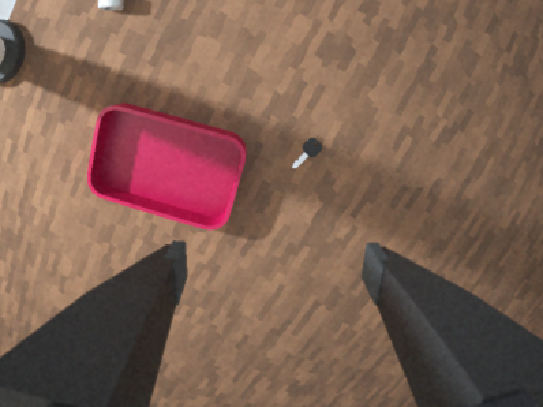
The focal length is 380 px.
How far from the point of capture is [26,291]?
515 mm

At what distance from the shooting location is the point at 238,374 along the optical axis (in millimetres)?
574

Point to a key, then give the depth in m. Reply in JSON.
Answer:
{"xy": [309, 150], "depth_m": 0.451}

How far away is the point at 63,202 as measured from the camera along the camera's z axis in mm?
466

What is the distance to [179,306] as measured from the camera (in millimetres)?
524

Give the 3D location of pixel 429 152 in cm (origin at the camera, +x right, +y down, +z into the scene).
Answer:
(20.8, -6.4, 46.1)

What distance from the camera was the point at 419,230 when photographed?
49.8cm

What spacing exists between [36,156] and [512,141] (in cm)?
67.2

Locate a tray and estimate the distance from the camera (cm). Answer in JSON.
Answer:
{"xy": [165, 165], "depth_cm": 45.1}

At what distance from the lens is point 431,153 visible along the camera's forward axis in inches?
18.19

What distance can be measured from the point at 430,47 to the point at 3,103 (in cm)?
57.8

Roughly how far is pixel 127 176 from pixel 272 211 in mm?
191

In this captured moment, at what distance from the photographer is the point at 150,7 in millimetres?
388

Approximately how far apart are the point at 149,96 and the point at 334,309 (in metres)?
0.389

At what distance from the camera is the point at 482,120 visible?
44.9cm

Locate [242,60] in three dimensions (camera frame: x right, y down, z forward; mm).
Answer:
(-33, -166, 416)
